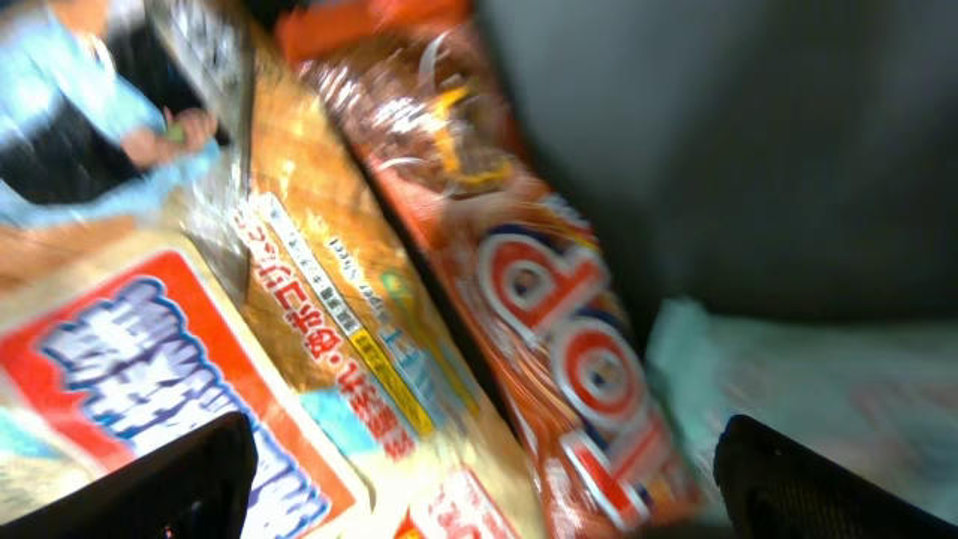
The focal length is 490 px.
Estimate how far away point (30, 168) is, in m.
0.103
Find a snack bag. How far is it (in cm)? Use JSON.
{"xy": [404, 83], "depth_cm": 13.2}
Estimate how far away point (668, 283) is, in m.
0.156
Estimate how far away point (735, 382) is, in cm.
14.2
